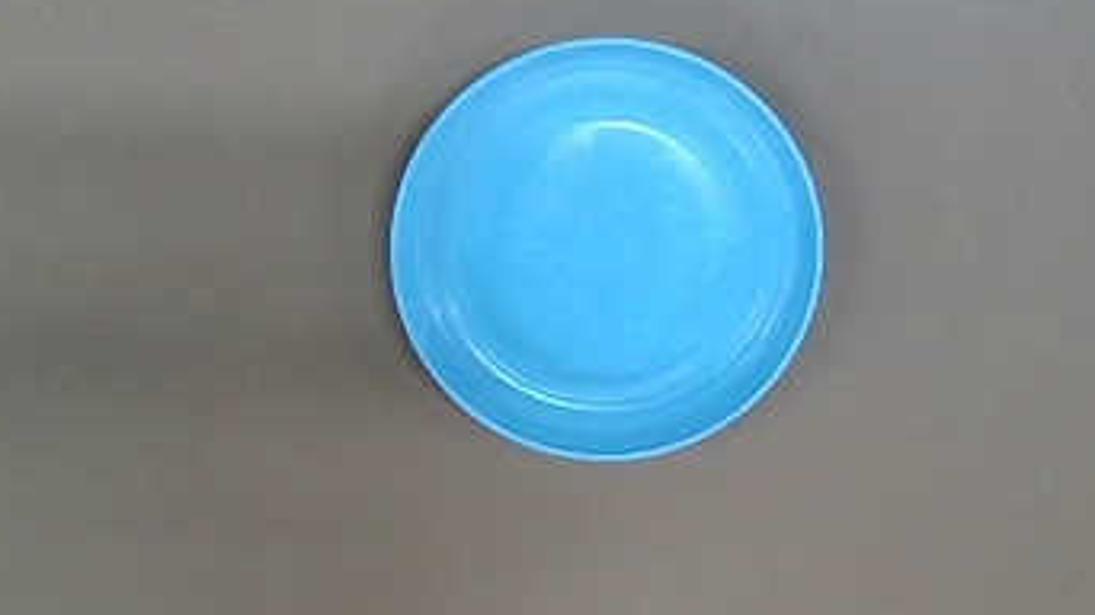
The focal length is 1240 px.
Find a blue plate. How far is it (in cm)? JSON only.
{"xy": [606, 248], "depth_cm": 58.5}
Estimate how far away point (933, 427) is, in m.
0.613
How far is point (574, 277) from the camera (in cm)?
58.8
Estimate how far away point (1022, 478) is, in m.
0.620
